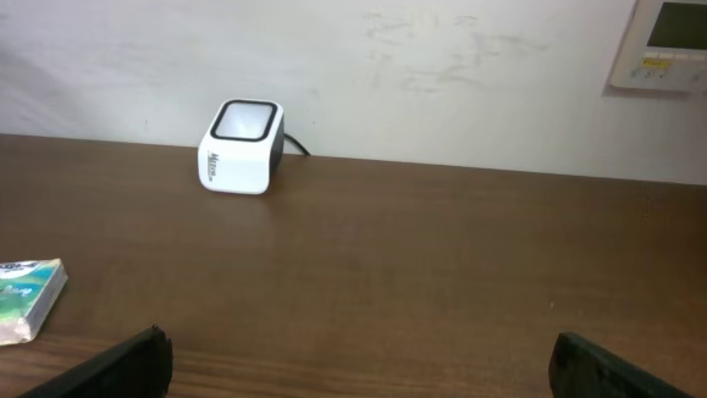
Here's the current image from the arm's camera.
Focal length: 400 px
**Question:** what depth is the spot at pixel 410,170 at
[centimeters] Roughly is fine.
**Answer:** 61 cm

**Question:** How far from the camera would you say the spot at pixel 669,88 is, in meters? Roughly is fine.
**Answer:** 0.57 m

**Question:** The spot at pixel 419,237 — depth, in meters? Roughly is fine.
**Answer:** 0.44 m

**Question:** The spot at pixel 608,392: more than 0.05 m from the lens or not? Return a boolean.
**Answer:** true

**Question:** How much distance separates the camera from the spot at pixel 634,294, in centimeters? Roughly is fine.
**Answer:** 38 cm

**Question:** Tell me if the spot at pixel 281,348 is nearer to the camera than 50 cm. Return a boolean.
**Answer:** true

